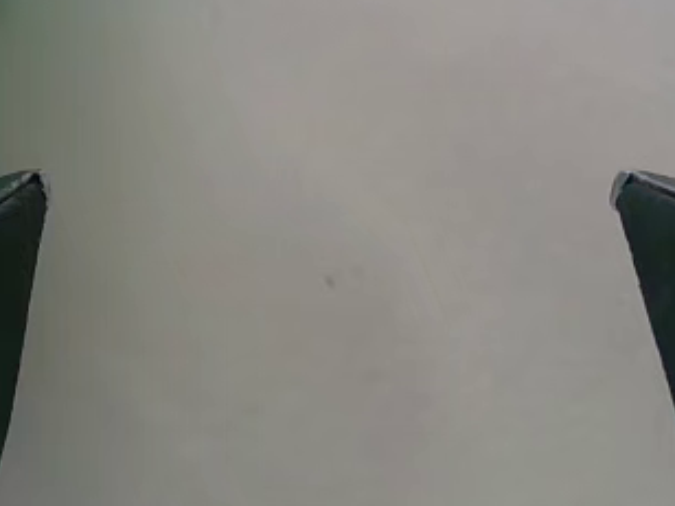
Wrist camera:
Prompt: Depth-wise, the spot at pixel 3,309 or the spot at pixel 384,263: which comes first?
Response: The spot at pixel 3,309.

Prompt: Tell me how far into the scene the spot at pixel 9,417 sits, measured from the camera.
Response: 0.087 metres.

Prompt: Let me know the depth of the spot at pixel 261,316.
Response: 0.135 metres.

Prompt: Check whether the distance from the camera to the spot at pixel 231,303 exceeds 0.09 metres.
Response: Yes.

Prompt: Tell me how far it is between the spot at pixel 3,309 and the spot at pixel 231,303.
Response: 0.052 metres.

